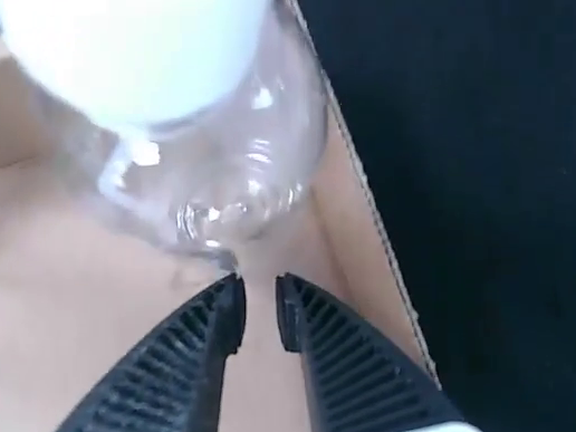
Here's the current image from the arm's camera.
is the point at [386, 111] closer than 400 mm to the camera
Answer yes or no.
yes
is the point at [126, 327] closer than 70 mm to the camera
Answer yes or no.
no
is the point at [538, 260] closer than 100 mm to the camera
Answer yes or no.
no
is the point at [567, 67] closer than 100 mm to the camera
Answer yes or no.
no
